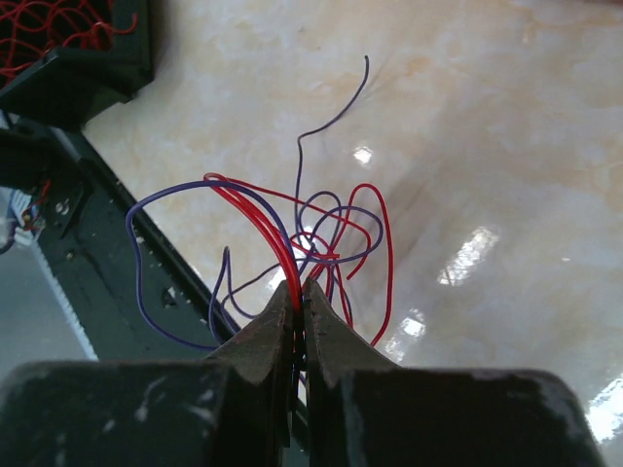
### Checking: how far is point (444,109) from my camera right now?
About 8.5 in

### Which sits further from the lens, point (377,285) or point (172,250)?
Point (172,250)

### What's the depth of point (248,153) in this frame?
About 11.3 in

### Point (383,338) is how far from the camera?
About 8.7 in

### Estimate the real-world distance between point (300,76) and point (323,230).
About 4.4 in

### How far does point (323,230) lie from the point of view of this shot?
About 9.7 in

